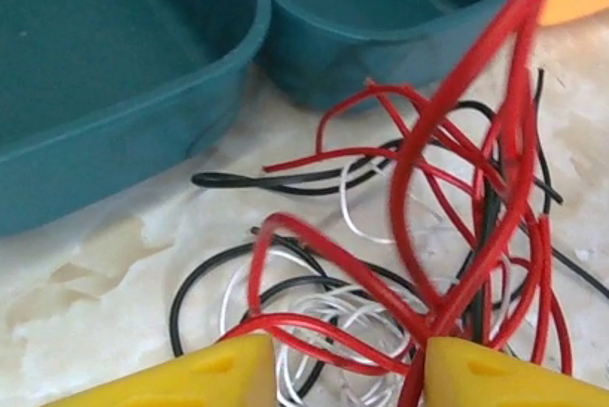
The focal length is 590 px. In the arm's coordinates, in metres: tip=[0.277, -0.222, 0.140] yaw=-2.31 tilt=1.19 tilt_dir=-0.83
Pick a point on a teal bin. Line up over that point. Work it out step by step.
Teal bin: pixel (73, 26)
Spot straight below the gripper: below the image
Offset right in the image ≈ -0.119 m
Offset up in the image ≈ 0.203 m
Image right, in the arm's axes = (cos(yaw), sin(yaw)) = (cos(-2.31), sin(-2.31)) = (-0.674, -0.739)
Image up, in the arm's axes = (-sin(yaw), cos(yaw)) = (0.739, -0.674)
Move = offset right × image right + offset up × image up = -0.119 × (-0.674, -0.739) + 0.203 × (0.739, -0.674) = (0.230, -0.049) m
Target = tip + move = (0.277, -0.222) + (0.230, -0.049) = (0.507, -0.271) m
Length of the move = √(0.230² + (-0.049)²) = 0.235 m
Lined up already (within 0.02 m)? 0.235 ≥ 0.02, so no
